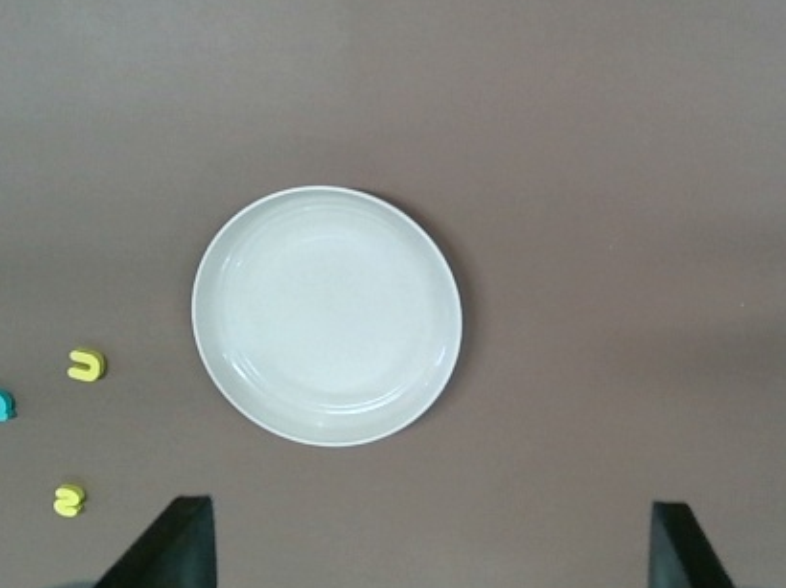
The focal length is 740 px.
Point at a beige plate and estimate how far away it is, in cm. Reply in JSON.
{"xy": [326, 316], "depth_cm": 56.1}
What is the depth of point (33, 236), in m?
0.56
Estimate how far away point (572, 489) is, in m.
0.59
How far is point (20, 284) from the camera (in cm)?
57.1
